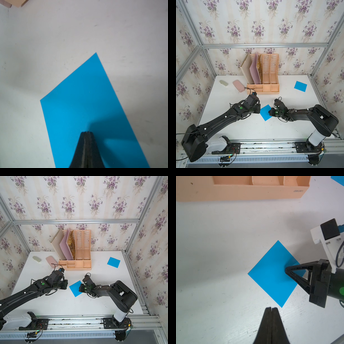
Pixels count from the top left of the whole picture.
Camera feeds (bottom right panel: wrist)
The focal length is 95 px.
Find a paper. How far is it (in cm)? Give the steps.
Location: (270, 275)
Endpoints: (263, 290), (295, 258)
Apparent size = sqrt((295 - 263)^2 + (290 - 258)^2) = 45 px
Real size ≈ 11.8 cm
Distance from the camera = focal length * real size / apparent size = 95 * 11.8 / 45 = 24.9 cm
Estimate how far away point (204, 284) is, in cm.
19.8
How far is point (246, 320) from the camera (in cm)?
21.2
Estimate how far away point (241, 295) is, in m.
0.216
